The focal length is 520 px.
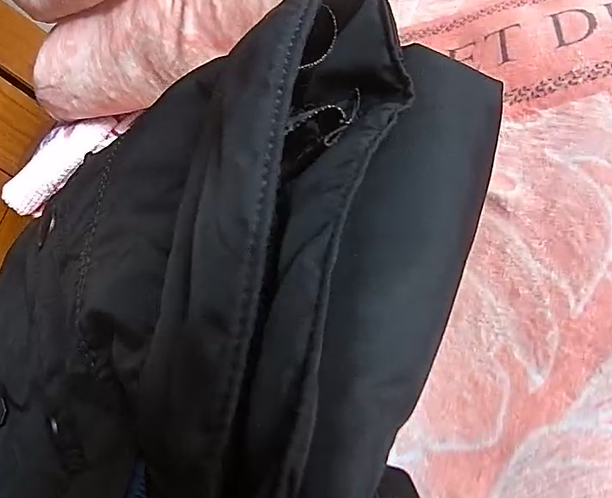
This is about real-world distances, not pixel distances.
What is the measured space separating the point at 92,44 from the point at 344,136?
71.1 cm

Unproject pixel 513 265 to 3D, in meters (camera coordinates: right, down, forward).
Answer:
(0.105, 0.007, 0.250)

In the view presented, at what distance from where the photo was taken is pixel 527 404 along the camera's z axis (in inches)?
8.19

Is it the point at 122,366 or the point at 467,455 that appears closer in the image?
the point at 122,366

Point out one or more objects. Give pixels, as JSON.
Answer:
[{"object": "pants", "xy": [241, 267]}]

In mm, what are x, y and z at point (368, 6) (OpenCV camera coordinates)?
(17, -59, 118)

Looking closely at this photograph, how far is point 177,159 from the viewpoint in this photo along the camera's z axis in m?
0.13

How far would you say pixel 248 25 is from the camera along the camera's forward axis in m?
0.55

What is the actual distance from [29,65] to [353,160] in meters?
2.42

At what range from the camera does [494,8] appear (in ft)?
1.21

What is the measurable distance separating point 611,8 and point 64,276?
36.5 centimetres

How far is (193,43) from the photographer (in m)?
0.59

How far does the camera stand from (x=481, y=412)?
8.67 inches

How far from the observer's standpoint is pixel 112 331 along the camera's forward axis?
12.9 cm

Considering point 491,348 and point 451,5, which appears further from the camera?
point 451,5

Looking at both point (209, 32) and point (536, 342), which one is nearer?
point (536, 342)

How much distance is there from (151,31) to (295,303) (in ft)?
2.04

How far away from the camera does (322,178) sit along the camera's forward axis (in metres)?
0.10
